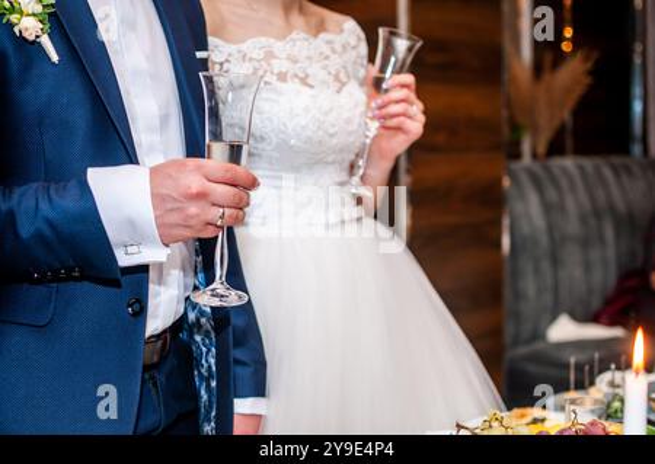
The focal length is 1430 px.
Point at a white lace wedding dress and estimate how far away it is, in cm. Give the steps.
Location: (338, 262)
Endpoints: (268, 38), (390, 431)
Span in pixels = sqrt((390 - 268)^2 + (431 - 38)^2) = 412 px
Physical span: about 52.6 cm
Depth = focal length * physical span / span in pixels = 1430 * 52.6 / 412 = 182.6 cm
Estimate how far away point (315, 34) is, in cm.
184.1
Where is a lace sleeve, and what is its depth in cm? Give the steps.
Location: (360, 54)
Endpoints: (354, 21), (364, 89)
Span in pixels = sqrt((364 - 354)^2 + (89 - 21)^2) = 69 px
Physical span: about 9.1 cm
Depth = focal length * physical span / span in pixels = 1430 * 9.1 / 69 = 188.6 cm
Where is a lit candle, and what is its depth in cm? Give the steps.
Location: (636, 392)
Endpoints: (633, 434), (639, 328)
Span in pixels = sqrt((639 - 633)^2 + (434 - 328)^2) = 106 px
Physical span: about 10.3 cm
Depth = focal length * physical span / span in pixels = 1430 * 10.3 / 106 = 139.0 cm
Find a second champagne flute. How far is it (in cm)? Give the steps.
Location: (226, 149)
Endpoints: (220, 306), (235, 73)
Span in pixels = sqrt((235 - 220)^2 + (306 - 73)^2) = 233 px
Physical span: about 23.7 cm
Depth = focal length * physical span / span in pixels = 1430 * 23.7 / 233 = 145.5 cm
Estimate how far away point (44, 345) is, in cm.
148.5
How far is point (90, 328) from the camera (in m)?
1.505
